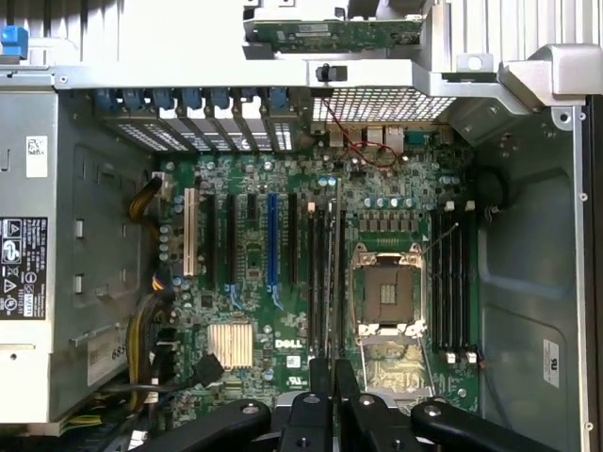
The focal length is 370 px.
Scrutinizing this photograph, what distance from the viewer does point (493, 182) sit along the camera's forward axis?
0.344 m

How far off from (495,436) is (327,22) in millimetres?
331

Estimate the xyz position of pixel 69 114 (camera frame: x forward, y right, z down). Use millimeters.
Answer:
(241, -152, -76)

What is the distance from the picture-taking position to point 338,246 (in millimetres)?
368

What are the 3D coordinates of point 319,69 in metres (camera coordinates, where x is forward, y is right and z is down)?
(0.229, 0.012, -0.100)

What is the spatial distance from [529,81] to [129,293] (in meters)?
0.348

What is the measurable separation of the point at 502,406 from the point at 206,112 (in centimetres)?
35.4

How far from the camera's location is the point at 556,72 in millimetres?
228

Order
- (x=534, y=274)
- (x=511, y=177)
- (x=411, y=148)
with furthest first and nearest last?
(x=411, y=148), (x=511, y=177), (x=534, y=274)

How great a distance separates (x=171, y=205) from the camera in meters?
0.377

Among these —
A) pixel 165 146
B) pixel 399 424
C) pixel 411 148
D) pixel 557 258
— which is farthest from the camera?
pixel 411 148

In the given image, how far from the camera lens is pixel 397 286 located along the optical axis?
0.374 metres

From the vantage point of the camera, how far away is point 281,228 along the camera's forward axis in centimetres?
37.8

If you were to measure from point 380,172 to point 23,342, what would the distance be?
1.056 feet

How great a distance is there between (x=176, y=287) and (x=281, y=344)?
119 millimetres

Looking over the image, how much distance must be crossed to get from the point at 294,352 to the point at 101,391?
173 millimetres

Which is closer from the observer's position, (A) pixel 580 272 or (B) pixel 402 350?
(A) pixel 580 272

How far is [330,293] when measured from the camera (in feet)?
1.222

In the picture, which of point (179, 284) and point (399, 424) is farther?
point (179, 284)

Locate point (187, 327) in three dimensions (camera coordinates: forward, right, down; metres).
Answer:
(0.375, -0.114, 0.098)

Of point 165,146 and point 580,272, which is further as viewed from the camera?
point 165,146

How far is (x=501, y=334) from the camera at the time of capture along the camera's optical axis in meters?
0.333

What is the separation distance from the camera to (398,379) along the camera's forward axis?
14.66 inches
